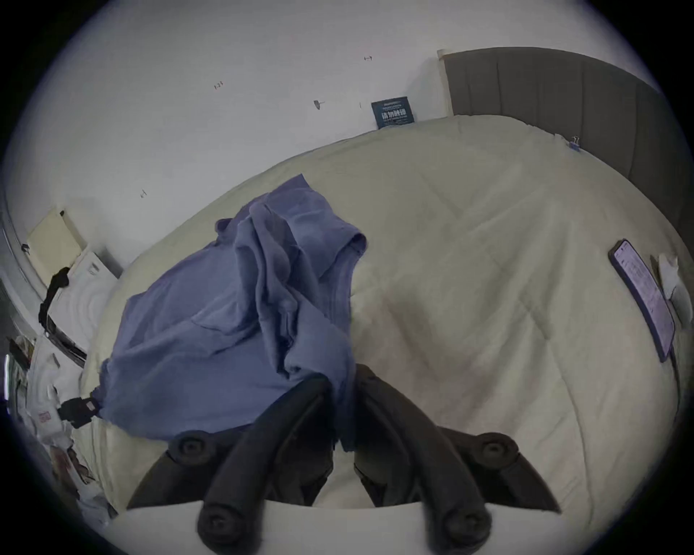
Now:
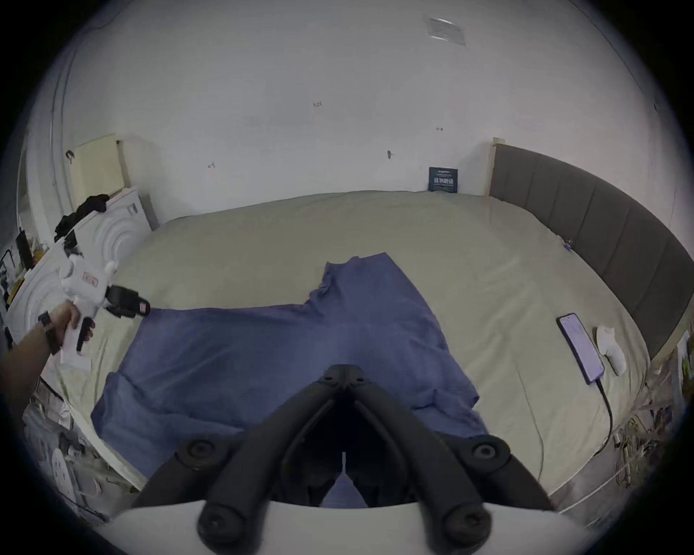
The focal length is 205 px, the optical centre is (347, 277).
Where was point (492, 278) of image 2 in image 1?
[489, 206]
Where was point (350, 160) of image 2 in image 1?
[275, 127]
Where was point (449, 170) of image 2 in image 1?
[396, 100]
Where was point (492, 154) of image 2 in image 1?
[442, 69]
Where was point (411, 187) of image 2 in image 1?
[356, 132]
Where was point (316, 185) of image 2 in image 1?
[249, 169]
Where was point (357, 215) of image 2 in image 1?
[282, 182]
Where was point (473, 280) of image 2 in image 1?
[454, 217]
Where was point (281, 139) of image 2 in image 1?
[196, 136]
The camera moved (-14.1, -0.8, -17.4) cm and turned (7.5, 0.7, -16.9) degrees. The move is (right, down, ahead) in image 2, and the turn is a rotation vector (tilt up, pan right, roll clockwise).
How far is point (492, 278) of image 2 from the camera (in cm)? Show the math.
Match in image 1: (489, 206)
Lens distortion: too large to triangulate
Depth by eye ≈ 38.2 cm
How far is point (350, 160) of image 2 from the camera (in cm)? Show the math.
Match in image 1: (275, 127)
Lens distortion: too large to triangulate
Depth by eye ≈ 92.4 cm
